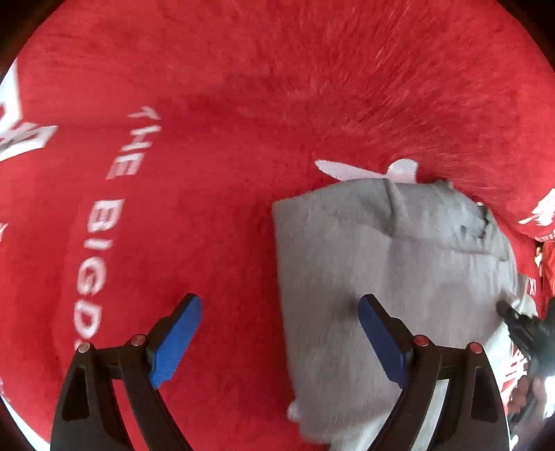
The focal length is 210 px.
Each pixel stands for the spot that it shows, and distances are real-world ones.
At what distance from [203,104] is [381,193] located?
0.481 feet

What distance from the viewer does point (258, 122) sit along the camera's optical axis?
143mm

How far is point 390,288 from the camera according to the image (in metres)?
0.122

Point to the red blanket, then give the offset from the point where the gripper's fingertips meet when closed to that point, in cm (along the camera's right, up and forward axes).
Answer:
[208, 104], offset (-5.1, 13.0, -0.1)

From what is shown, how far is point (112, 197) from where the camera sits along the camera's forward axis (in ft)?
0.369

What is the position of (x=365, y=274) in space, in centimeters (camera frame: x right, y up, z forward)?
(5.2, -2.4, 12.0)

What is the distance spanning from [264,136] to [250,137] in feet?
0.035

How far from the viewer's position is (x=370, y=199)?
139 mm

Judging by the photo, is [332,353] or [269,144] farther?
[269,144]

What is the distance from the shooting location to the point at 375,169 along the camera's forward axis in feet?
0.535

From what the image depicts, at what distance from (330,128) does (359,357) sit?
0.157 m

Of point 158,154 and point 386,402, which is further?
point 158,154

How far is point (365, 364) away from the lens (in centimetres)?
10.0

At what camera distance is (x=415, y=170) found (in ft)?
0.544

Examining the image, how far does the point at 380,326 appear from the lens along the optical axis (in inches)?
3.24

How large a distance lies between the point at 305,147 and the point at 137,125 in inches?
5.51

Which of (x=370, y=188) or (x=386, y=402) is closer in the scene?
(x=386, y=402)

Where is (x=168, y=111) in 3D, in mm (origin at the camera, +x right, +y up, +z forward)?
(-87, 96, 132)
